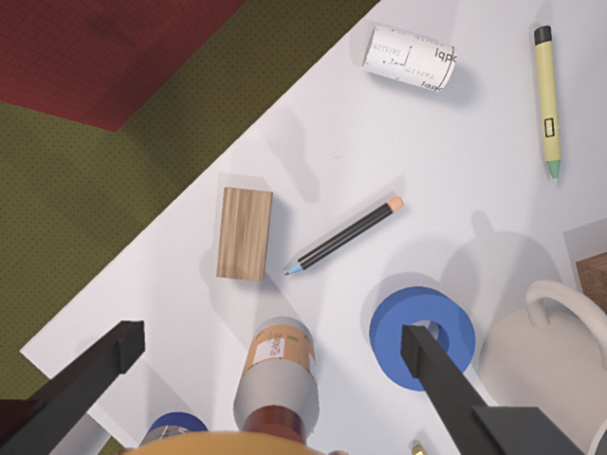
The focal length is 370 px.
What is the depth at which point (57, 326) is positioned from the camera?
9.96 inches

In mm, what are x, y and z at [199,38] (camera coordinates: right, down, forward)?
(-228, -415, 801)

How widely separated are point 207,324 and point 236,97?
707 millimetres

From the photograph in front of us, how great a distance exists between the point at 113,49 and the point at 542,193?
67.1 centimetres

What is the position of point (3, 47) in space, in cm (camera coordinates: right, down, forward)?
(-37.9, -22.7, 46.1)

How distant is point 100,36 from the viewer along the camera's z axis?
1.874 ft

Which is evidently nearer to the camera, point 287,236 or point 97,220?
point 287,236

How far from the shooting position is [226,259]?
0.231 metres

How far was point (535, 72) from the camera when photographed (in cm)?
23.6

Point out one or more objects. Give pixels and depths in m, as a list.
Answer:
- mug [553, 363]: 0.200 m
- block [244, 234]: 0.229 m
- battery [409, 58]: 0.210 m
- pen [347, 234]: 0.239 m
- bottle [279, 382]: 0.176 m

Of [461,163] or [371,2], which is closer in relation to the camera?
[461,163]

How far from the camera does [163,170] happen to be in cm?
86.8

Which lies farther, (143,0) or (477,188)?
(143,0)

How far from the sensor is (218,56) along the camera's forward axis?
83.8cm

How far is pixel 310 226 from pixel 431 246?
84 millimetres

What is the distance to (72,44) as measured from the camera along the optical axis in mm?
542

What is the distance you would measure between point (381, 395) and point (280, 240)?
134 millimetres

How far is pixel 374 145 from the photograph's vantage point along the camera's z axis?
0.241 metres
